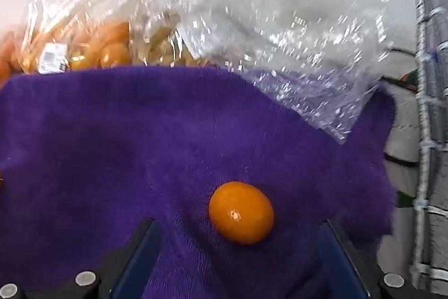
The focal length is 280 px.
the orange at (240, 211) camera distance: 14.3 cm
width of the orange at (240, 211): 3.6 cm
